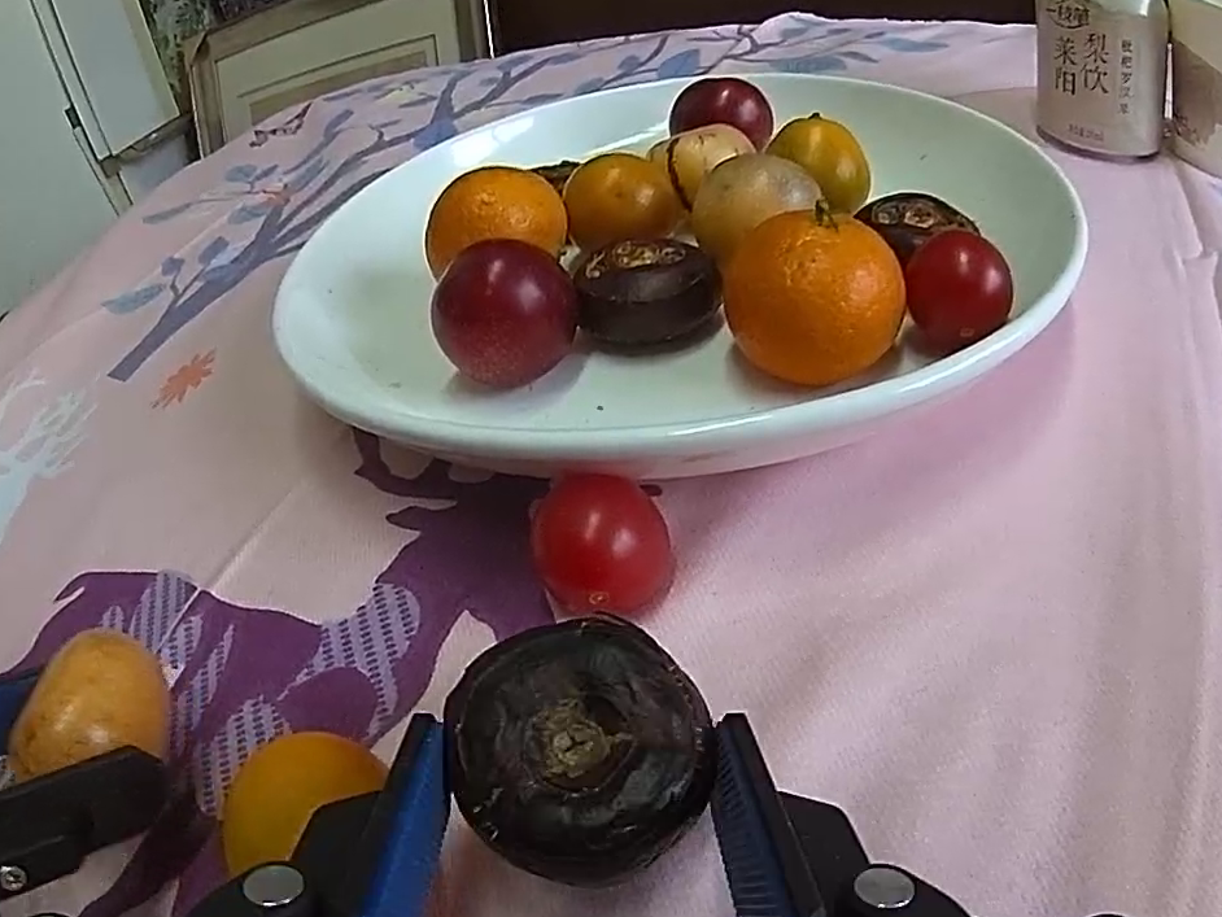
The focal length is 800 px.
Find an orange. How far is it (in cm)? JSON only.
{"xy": [811, 291], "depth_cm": 17.0}
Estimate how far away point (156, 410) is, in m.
0.281
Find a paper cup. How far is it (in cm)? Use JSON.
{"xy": [1208, 126], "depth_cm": 23.5}
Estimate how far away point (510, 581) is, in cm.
18.1
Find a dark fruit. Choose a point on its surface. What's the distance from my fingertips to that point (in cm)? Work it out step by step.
Where the fingertips would meet: pixel (589, 754), depth ~ 12.9 cm
Dark fruit: pixel (580, 741), depth ~ 11.2 cm
Ahead = object depth - fingertip depth = 11.2 - 12.9 = -1.7 cm
Right of the fingertips ~ -0.1 cm
Down from the fingertips ~ -0.7 cm
Total distance = sqrt(ahead**2 + right**2 + down**2) = sqrt((-1.7)**2 + (-0.1)**2 + (-0.7)**2) = 1.8 cm
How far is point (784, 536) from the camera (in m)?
0.172
